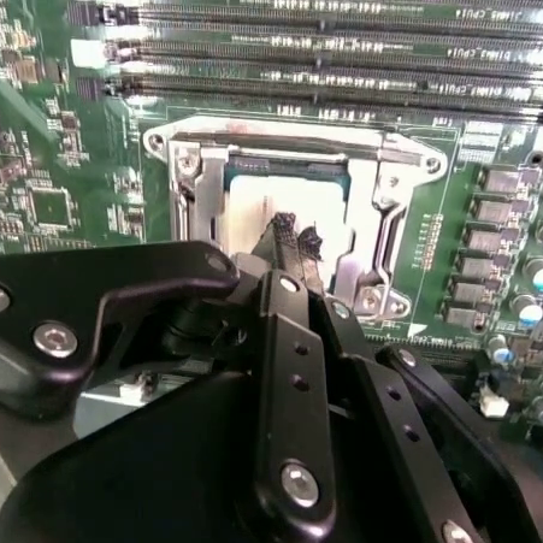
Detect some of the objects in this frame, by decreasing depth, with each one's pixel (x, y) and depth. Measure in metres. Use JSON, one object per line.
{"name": "silver cylindrical capacitor", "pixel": [497, 349], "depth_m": 0.180}
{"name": "white plastic connector", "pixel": [491, 405], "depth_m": 0.180}
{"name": "silver cylindrical capacitor", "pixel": [529, 312], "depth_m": 0.169}
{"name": "metal cpu socket bracket", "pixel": [378, 171], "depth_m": 0.157}
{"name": "white plastic connector", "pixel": [84, 53], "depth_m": 0.140}

